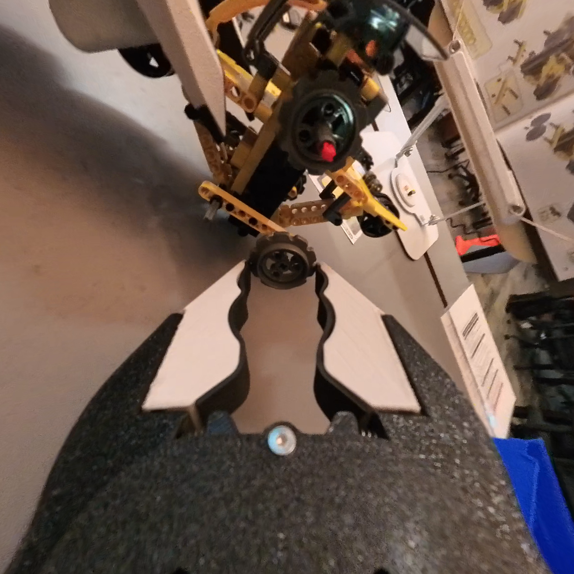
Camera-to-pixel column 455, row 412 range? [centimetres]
6.1
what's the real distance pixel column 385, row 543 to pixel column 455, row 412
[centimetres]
3.6
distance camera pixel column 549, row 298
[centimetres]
324.6
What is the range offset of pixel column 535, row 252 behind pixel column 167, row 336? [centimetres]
19.2
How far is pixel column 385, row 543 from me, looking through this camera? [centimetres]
3.9
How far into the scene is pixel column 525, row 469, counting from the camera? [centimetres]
23.3
